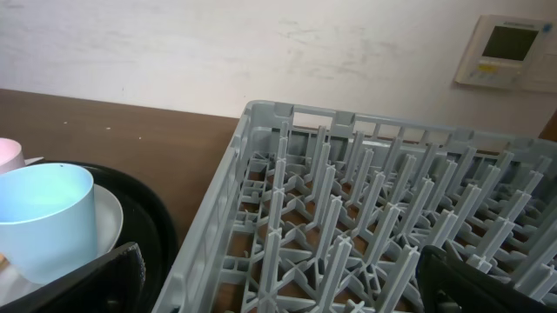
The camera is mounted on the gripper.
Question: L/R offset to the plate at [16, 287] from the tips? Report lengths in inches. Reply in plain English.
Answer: The side-to-side move that centers the gripper on the plate at [16, 287] is 8.7 in to the left.

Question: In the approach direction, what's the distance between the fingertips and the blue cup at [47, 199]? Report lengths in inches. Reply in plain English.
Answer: Ignoring sideways offset, the blue cup at [47, 199] is ahead of the fingertips along the gripper's pointing direction by 5.6 in.

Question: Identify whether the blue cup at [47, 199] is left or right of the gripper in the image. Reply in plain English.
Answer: With the gripper as reference, the blue cup at [47, 199] sits to the left.

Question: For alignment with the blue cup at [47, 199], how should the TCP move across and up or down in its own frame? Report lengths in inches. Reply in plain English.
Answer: To center the blue cup at [47, 199] on the tool axis, the gripper moves 8.3 in to the left and 2.8 in down.

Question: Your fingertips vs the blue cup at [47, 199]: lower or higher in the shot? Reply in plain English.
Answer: The fingertips are lower in the shot.

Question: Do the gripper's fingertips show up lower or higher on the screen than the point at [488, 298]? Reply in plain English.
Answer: The gripper's fingertips are higher in the frame.

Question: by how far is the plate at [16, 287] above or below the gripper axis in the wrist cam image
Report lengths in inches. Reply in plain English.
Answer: The TCP, moving up or down in the tool frame to center on the plate at [16, 287], needs to go 5.1 in down.

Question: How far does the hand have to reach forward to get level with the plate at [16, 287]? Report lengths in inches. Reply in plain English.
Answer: In the pointing direction, the distance still to close between the jaws and the plate at [16, 287] is 3.8 in.

